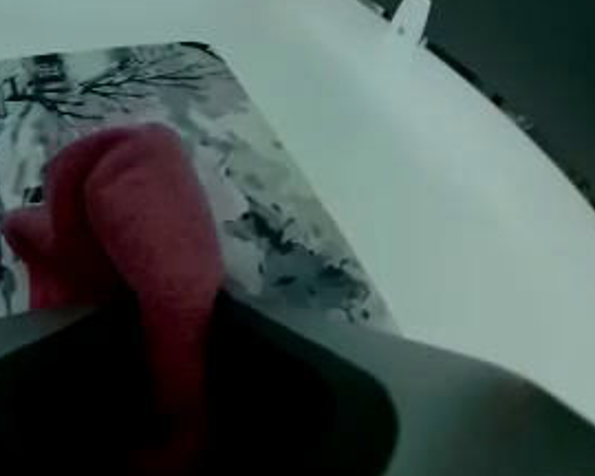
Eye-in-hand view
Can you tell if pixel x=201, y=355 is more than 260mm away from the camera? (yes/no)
No.
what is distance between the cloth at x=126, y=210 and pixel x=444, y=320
Approximately 160mm.
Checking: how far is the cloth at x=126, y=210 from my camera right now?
Approximately 100mm.
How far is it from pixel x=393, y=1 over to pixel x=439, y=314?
Approximately 379mm.
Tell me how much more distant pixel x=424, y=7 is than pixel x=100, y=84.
Approximately 154mm.
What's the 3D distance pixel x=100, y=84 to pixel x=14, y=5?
Approximately 201mm.
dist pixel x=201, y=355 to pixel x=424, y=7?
Approximately 417mm.
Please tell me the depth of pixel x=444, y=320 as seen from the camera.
Approximately 181mm.
